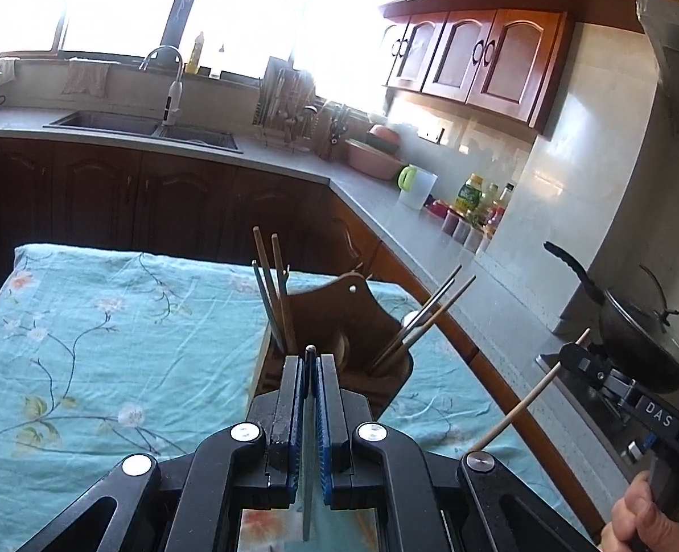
- Find which of the point at (597, 203) and the point at (132, 452) lies farther from the camera.
- Looks like the point at (597, 203).
- Find which of the point at (196, 424) and the point at (289, 178) lies farther from the camera.
- Looks like the point at (289, 178).
- Find which of the point at (477, 416) and the point at (324, 528) lies farther from the camera.
- Looks like the point at (477, 416).
